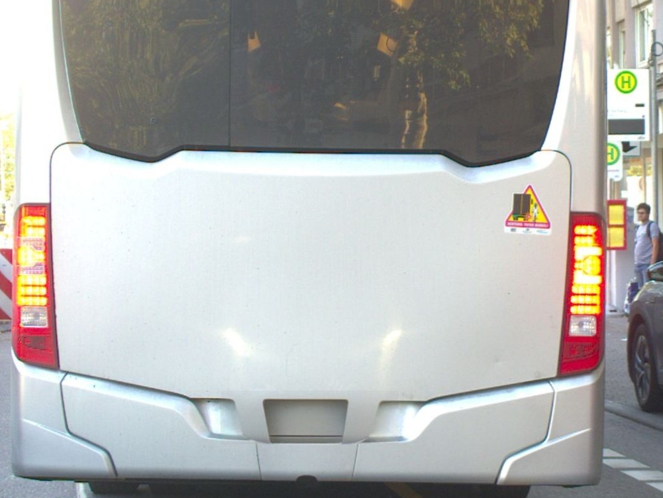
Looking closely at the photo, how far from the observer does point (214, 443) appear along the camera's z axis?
9.26 meters

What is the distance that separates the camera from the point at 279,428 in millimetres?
9204

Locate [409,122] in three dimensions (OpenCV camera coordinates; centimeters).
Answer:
(32, -51, 921)

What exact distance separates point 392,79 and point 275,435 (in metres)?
1.51

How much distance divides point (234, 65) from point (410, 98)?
72 centimetres

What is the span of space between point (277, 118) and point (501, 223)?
100cm

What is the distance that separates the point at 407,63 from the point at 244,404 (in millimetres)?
1522

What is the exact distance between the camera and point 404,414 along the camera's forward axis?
9.22 meters

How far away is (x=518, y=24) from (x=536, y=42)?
0.35 ft

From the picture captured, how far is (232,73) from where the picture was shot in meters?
9.21

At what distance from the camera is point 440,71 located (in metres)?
9.25

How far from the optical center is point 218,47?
9.25 meters

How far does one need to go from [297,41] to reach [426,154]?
69 cm

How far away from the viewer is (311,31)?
9.21 m

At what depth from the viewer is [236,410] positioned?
921 cm

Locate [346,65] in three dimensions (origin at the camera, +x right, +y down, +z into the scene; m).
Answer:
(0.06, -0.73, 9.19)

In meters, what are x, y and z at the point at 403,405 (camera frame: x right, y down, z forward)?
(0.29, 0.63, 9.22)

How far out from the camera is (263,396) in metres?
9.22
